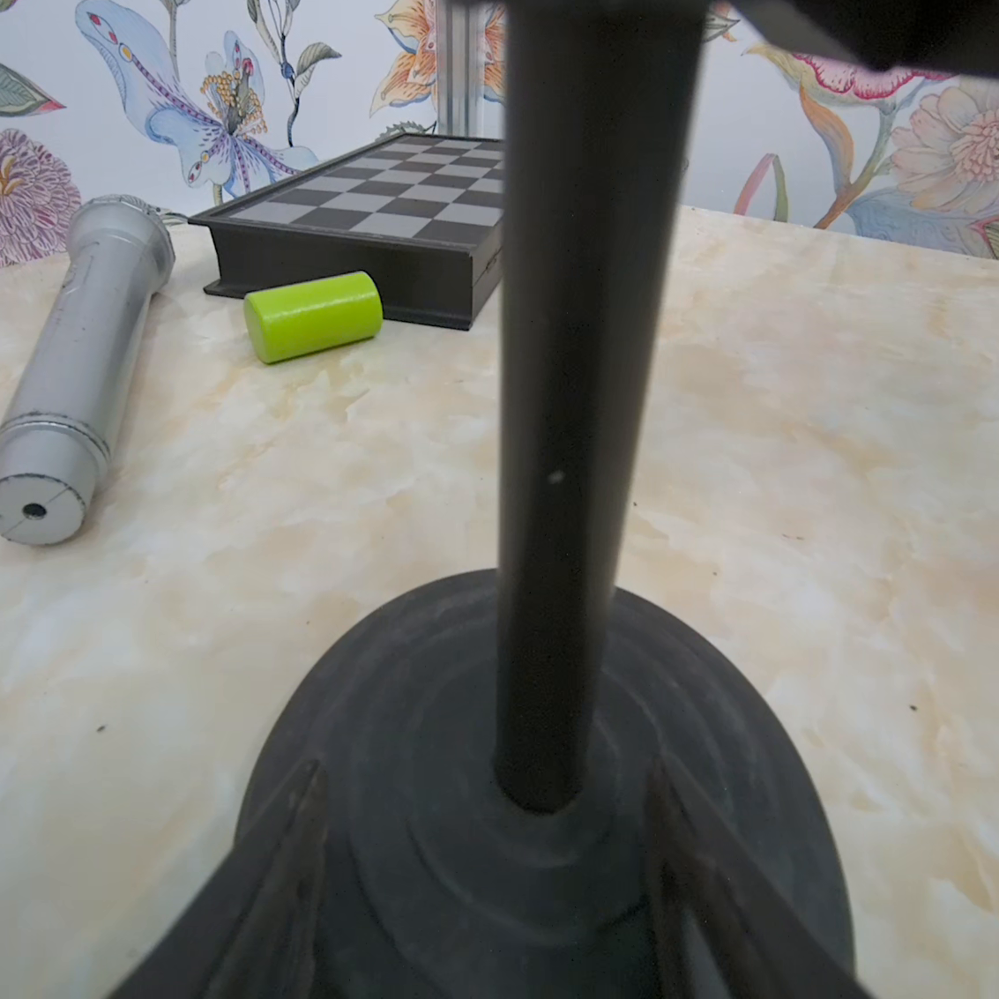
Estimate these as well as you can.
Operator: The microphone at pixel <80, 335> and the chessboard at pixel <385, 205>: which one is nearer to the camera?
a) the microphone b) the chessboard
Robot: a) the microphone
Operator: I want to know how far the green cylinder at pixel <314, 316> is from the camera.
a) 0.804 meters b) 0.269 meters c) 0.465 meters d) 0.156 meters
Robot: b) 0.269 meters
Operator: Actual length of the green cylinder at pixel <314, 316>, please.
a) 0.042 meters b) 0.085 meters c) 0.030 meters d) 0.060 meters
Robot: d) 0.060 meters
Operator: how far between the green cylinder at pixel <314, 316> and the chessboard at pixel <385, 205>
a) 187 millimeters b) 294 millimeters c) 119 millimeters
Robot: c) 119 millimeters
